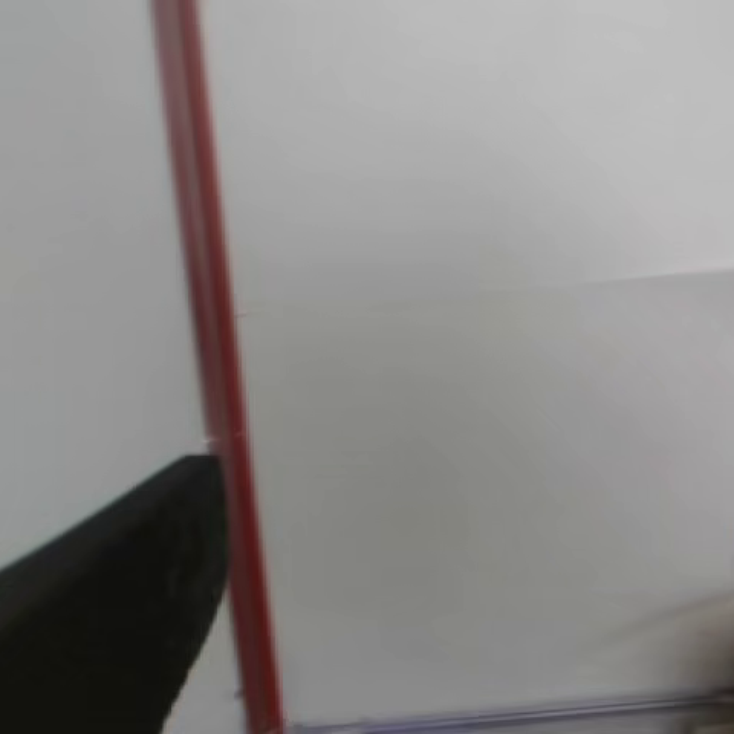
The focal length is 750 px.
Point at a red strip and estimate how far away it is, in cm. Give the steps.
Pixel: (178, 23)
Endpoints: (200, 368), (238, 363)
Size in the image = sqrt((238 - 200)^2 + (368 - 363)^2) = 38 px
True size ≈ 1.0 cm
Distance = focal length * true size / size in the image = 750 * 1.0 / 38 = 19.7 cm
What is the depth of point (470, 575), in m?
0.220
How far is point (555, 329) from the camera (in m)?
0.202
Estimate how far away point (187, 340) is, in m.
0.202
